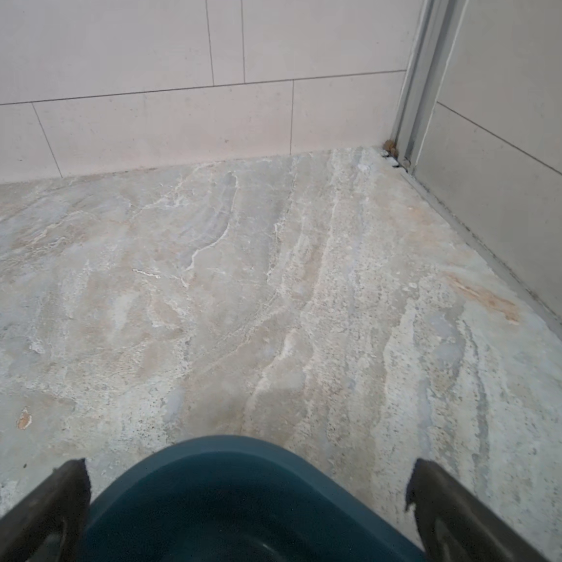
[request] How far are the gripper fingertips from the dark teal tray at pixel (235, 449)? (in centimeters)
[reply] 1.5 cm.
